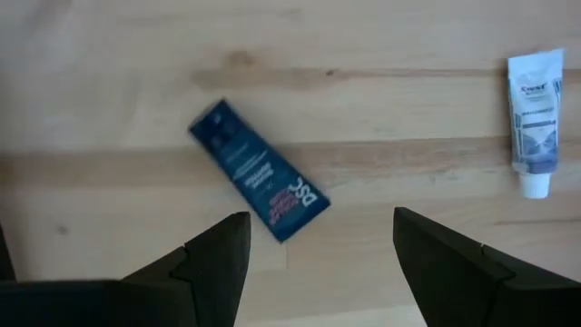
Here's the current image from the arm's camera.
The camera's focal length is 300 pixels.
In the wrist camera image, the vertical offset of the small white tube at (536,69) from the gripper's pointing line is 5.0cm up.
The left-right offset of the cap with respect to the end effector is 16.6cm to the right.
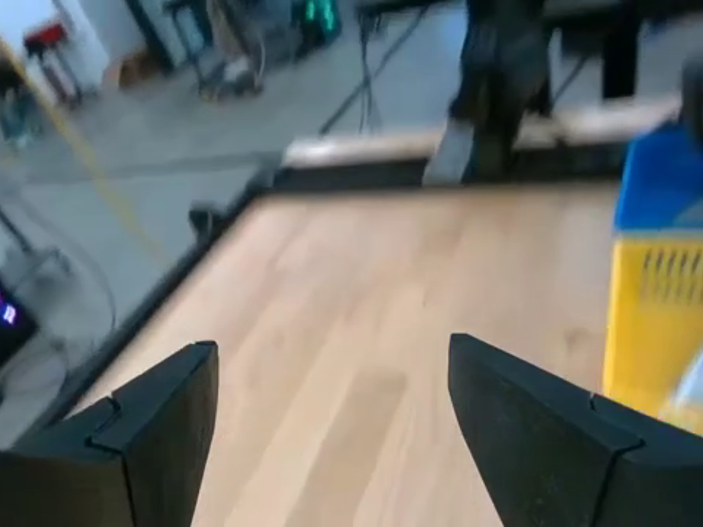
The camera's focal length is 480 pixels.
The left-right offset of the yellow bin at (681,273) with respect to the end effector is 27.7cm to the right.
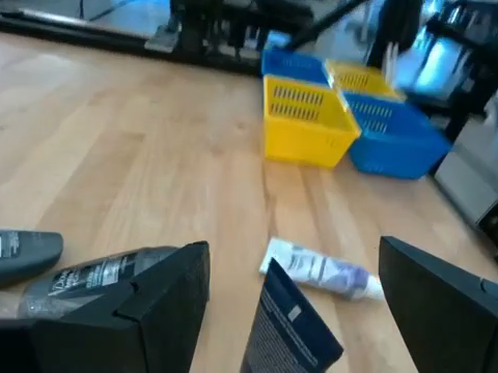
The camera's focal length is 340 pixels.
The left-right offset of the dark deodorant bottle at (4,257) with respect to the end effector is 17.0cm to the left.
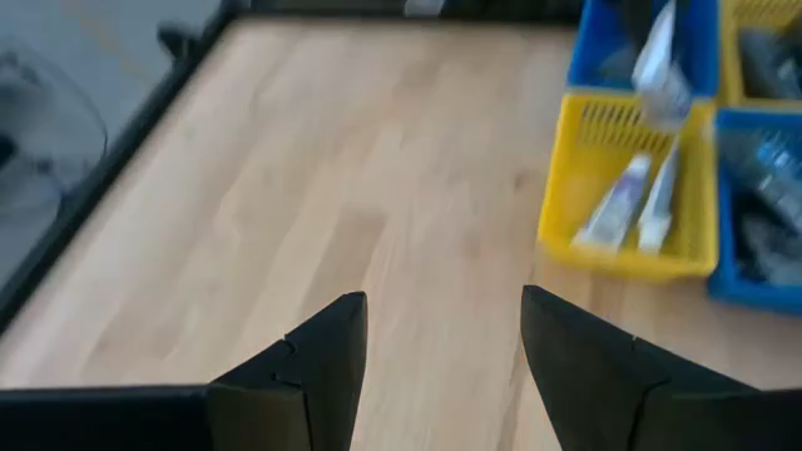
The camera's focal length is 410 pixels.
The left-right offset of the white toothpaste tube at (603,233) with respect to the end effector is 15.1cm to the right.
